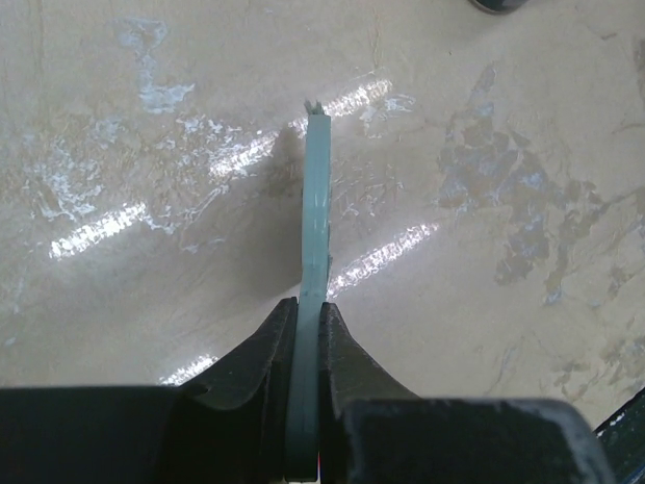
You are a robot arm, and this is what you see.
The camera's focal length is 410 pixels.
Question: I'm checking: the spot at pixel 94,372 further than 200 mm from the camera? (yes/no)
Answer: yes

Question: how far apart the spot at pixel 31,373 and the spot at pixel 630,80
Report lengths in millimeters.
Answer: 508 mm

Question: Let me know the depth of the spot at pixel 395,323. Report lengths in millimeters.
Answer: 305 mm

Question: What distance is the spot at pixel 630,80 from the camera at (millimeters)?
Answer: 348 mm

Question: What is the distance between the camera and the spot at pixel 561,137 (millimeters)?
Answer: 333 mm

